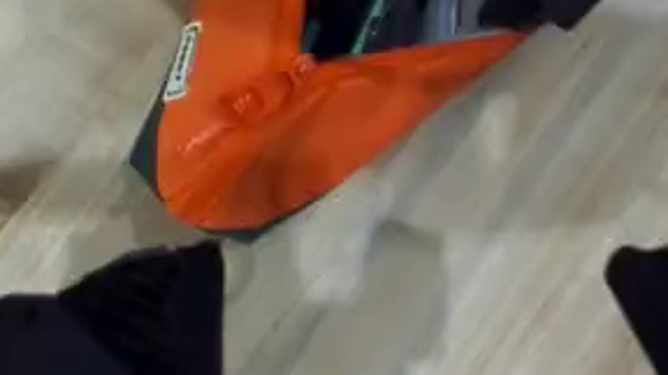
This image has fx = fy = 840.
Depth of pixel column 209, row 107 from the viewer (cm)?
35.1 cm

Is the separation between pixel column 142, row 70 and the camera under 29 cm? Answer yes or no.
no

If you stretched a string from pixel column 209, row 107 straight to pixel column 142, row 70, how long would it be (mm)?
89 mm

